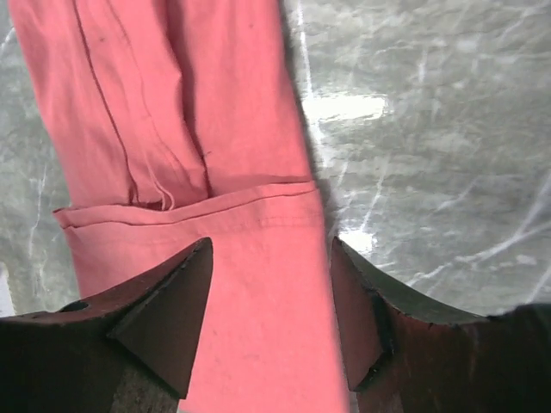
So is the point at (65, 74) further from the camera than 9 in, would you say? Yep
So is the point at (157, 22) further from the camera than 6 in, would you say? Yep
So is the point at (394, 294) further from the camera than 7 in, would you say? Nope
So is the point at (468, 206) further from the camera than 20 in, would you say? Nope
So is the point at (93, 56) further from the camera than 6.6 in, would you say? Yep
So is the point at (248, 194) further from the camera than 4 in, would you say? Yep
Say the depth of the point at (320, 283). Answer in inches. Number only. 8.7
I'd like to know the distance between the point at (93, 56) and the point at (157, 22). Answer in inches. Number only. 3.2
